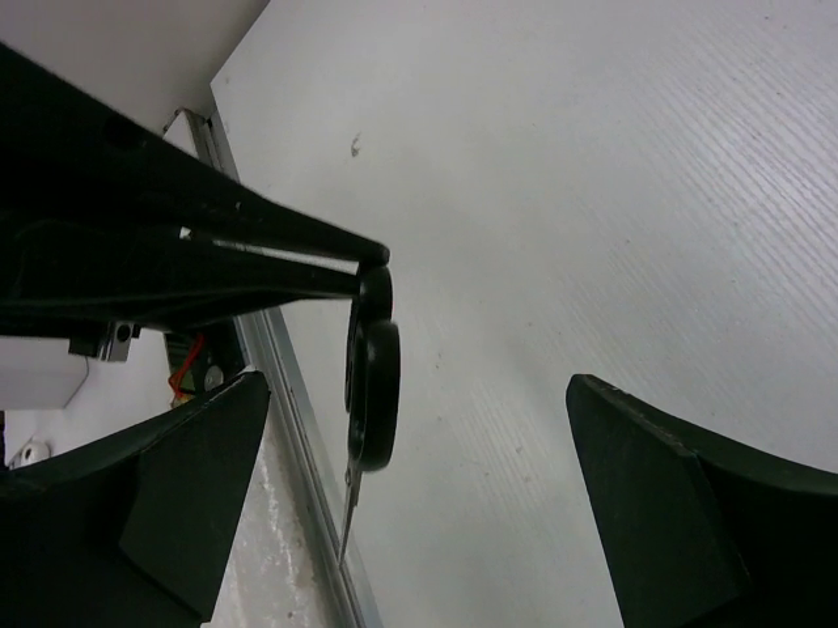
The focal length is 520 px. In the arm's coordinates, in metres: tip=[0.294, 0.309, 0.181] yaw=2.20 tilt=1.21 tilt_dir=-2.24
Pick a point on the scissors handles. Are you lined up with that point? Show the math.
Scissors handles: pixel (379, 393)
Where the gripper would land if lowered vertically: (414, 383)
Gap right in the picture ~ 0.002 m
Gap up in the picture ~ -0.004 m
Picture right, in the arm's axes = (cos(yaw), sin(yaw)) = (cos(2.20), sin(2.20)) = (-0.589, 0.808)
Picture up, in the arm's axes = (-sin(yaw), cos(yaw)) = (-0.808, -0.589)
Move = gap right * picture right + gap up * picture up = 0.002 * (-0.589, 0.808) + (-0.004) * (-0.808, -0.589) = (0.002, 0.004) m
Goal = tip + move = (0.294, 0.309) + (0.002, 0.004) = (0.296, 0.313) m
Distance to move = sqrt(0.002**2 + 0.004**2) = 0.004 m
Lined up (within 0.02 m)? 0.004 < 0.02, so yes
